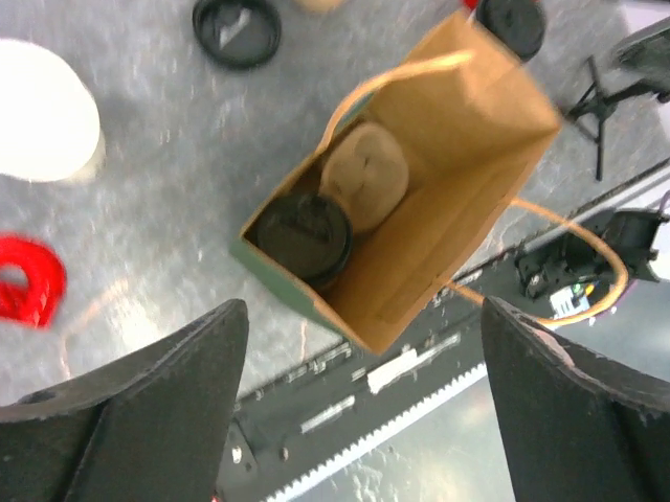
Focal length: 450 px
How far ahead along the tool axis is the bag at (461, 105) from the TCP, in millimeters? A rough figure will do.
245 millimetres.
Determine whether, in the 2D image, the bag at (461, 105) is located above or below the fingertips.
Above.
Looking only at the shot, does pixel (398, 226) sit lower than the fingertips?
No.
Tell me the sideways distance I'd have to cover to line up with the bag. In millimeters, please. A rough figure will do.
Right: 79 millimetres.
